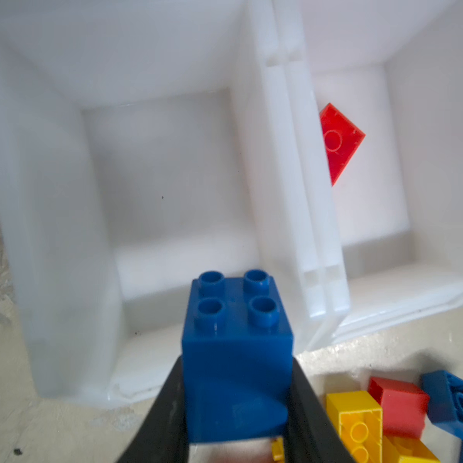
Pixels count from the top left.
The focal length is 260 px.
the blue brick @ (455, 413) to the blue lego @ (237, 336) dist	8in
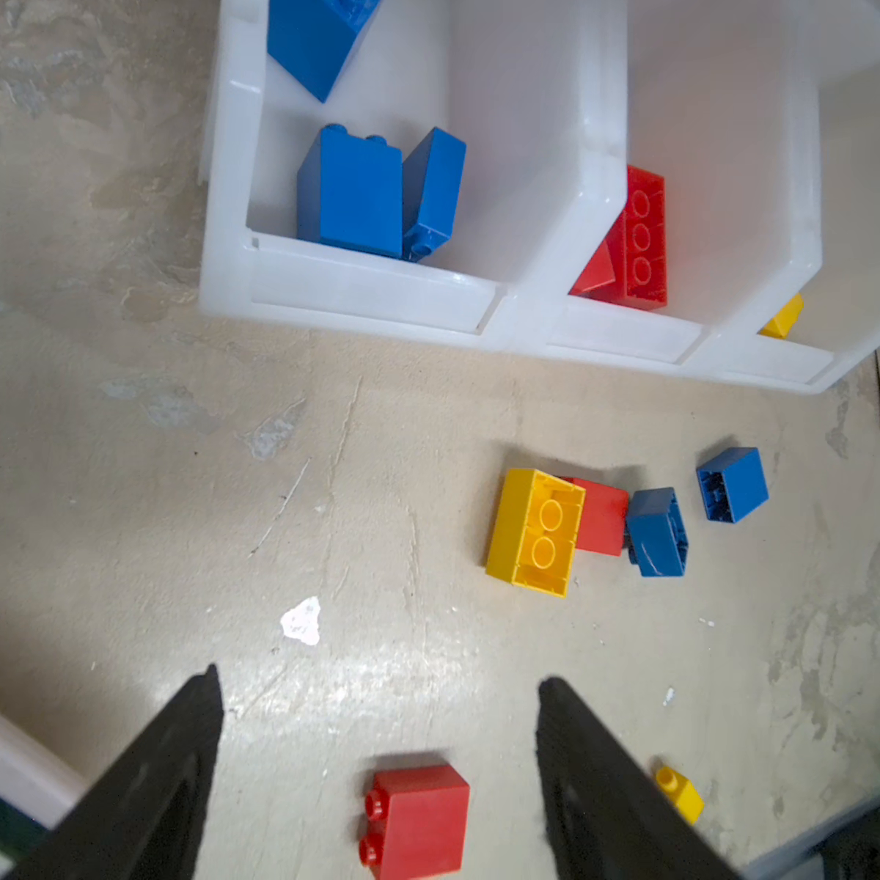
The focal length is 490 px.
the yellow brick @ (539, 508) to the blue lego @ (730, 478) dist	6in
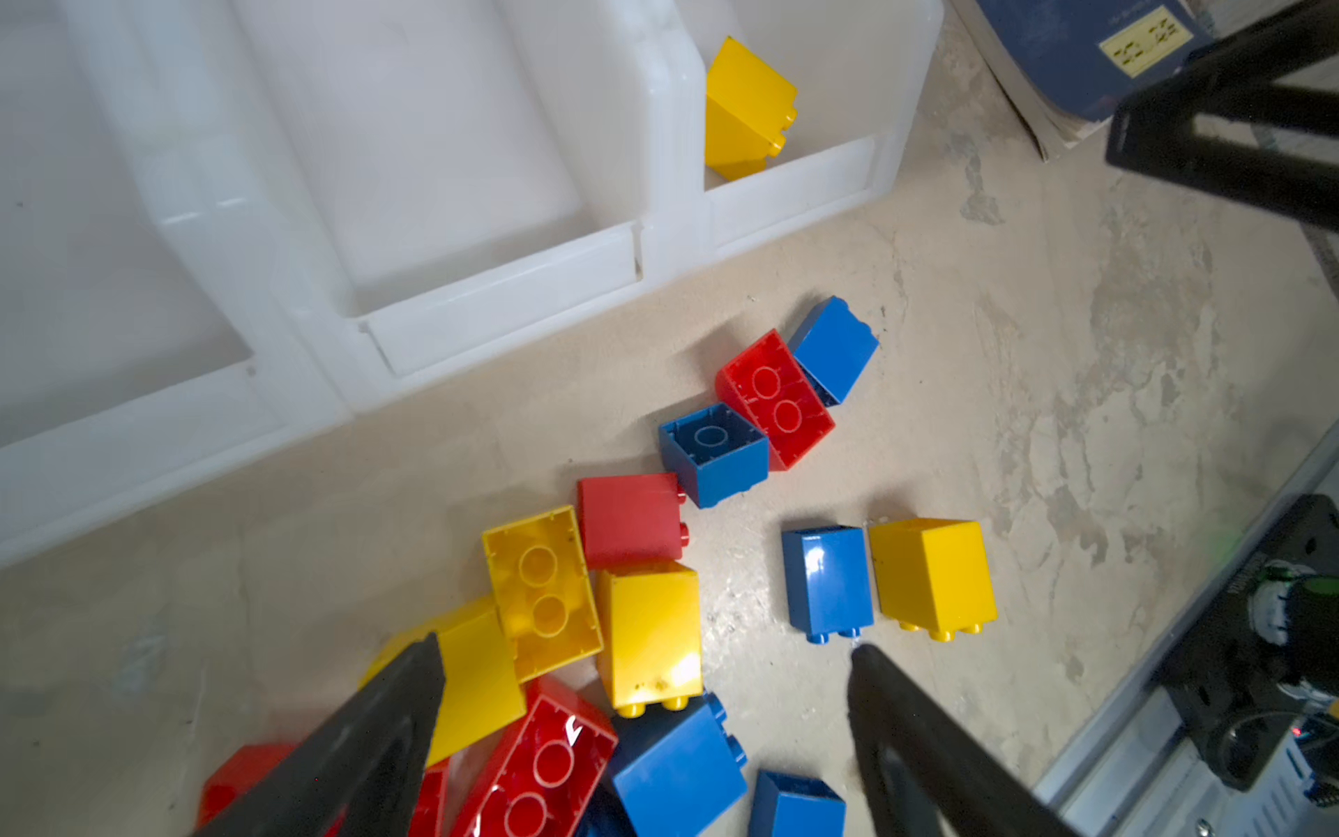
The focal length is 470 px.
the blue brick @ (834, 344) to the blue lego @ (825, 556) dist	4in
